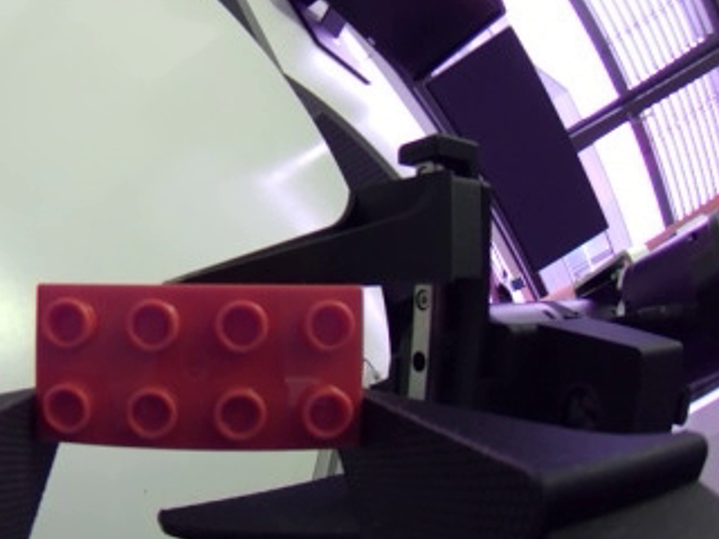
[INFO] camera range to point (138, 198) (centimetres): 38.8
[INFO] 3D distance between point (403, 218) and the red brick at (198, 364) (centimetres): 6.8
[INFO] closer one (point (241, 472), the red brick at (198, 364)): red brick at (198, 364)
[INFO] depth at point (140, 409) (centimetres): 8.9
